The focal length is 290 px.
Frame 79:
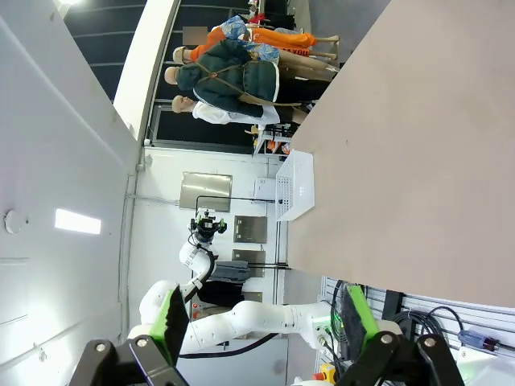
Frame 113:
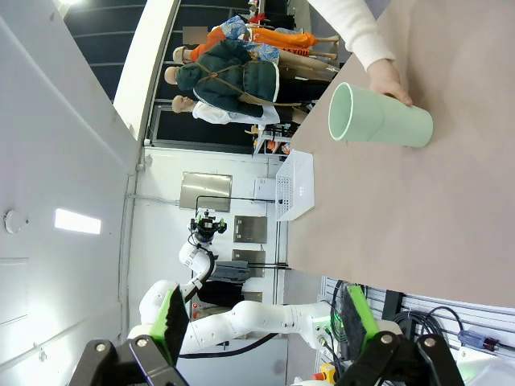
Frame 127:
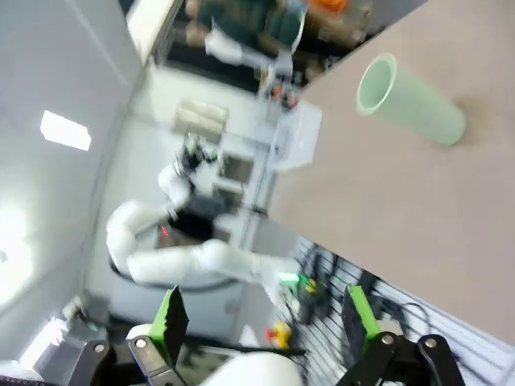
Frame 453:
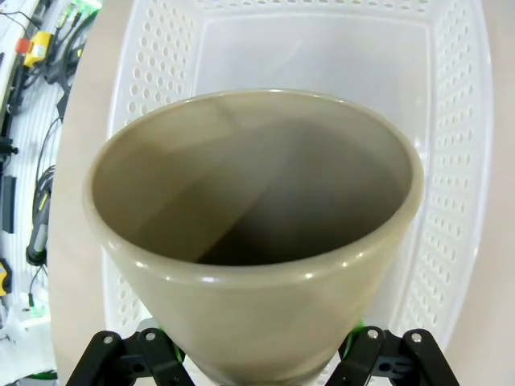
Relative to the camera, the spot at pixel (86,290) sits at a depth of 0.9 feet.
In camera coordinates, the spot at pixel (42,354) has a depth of 1.4 feet.
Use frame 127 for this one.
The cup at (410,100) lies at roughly 1.0 feet from the camera.
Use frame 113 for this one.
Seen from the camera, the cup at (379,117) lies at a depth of 1.2 feet.
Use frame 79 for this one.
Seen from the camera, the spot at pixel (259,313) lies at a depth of 3.1 feet.
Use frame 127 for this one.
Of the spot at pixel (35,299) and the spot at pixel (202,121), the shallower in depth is the spot at pixel (35,299).
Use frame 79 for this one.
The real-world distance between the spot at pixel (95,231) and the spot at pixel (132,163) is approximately 4.6 feet.
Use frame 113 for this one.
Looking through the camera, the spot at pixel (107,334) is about 9.6 feet away.
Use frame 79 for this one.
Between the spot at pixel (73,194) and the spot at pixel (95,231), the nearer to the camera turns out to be the spot at pixel (73,194).
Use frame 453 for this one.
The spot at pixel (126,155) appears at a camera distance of 0.3 feet.
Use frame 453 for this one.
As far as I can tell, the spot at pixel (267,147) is 0.4 feet from the camera.
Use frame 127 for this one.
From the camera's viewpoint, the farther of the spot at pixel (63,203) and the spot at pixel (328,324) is the spot at pixel (63,203).
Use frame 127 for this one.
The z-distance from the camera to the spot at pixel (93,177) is 10.5 feet.
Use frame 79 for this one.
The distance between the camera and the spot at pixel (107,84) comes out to 12.0 feet.
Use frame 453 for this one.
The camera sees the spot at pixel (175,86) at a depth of 0.7 feet.
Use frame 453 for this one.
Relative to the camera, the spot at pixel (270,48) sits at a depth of 0.7 feet.
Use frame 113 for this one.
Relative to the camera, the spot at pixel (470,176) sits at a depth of 1.1 feet.
